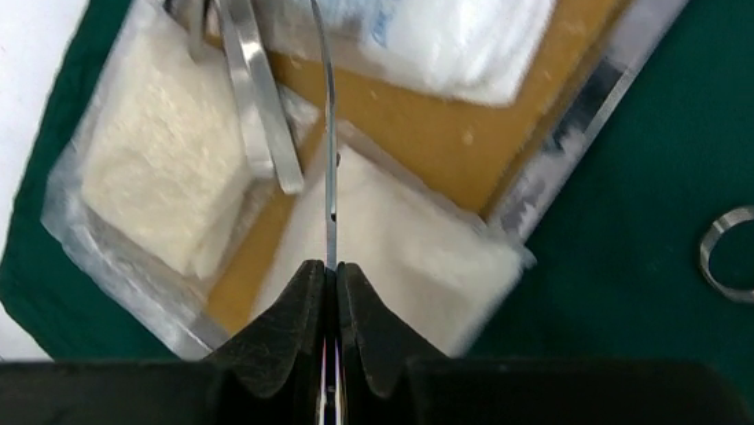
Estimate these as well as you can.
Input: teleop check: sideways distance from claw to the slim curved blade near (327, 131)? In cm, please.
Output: Right: 0.1 cm
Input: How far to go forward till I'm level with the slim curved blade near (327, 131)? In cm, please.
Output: Around 7.2 cm
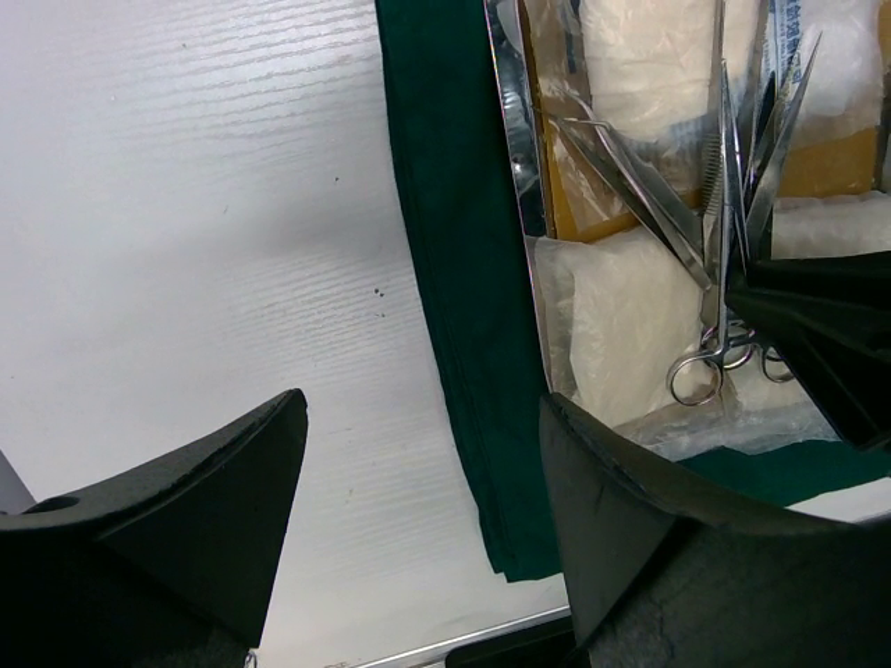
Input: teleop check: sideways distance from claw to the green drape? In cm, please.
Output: Right: 0.5 cm
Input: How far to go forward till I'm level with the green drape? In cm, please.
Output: Around 9.1 cm
